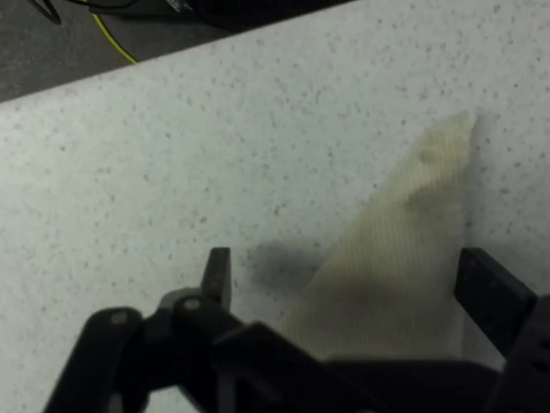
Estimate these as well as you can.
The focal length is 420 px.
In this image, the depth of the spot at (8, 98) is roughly 105.7 cm.
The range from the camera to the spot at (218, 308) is 11.4 cm.
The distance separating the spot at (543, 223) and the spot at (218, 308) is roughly 14.6 cm.
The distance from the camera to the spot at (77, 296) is 18.4 cm.
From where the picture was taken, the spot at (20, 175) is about 17.7 cm away.
